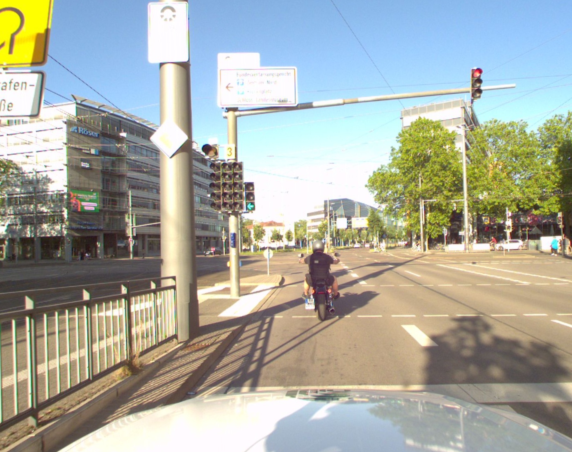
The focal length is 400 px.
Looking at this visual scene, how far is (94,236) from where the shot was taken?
2680 inches

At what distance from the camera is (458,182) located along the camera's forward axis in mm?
60205

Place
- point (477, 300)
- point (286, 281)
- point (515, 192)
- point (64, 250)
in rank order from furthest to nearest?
point (64, 250)
point (515, 192)
point (286, 281)
point (477, 300)

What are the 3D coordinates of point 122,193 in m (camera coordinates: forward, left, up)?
(72.63, 28.58, 5.55)

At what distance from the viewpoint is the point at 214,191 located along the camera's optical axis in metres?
11.5

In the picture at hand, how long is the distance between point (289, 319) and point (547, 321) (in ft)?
15.9

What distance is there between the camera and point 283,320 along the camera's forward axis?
7804 mm

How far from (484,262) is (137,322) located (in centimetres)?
2529

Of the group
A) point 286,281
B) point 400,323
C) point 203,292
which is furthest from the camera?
point 286,281

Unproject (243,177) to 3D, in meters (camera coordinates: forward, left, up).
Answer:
(11.22, 1.13, 1.32)

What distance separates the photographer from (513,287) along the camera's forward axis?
1250cm

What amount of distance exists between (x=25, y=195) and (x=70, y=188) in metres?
9.14

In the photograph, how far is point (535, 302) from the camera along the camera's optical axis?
9.41 meters

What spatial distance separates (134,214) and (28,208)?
15929 mm

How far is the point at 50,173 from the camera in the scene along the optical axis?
216 ft

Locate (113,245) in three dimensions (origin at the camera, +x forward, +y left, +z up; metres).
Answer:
(73.04, 30.39, -3.54)

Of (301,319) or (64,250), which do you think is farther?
(64,250)

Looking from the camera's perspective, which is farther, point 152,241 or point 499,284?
point 152,241

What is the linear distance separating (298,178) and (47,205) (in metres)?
52.9

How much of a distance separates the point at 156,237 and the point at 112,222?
1019 cm

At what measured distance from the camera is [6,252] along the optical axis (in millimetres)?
67955

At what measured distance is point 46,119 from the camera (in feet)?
8.96

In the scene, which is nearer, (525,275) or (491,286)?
(491,286)
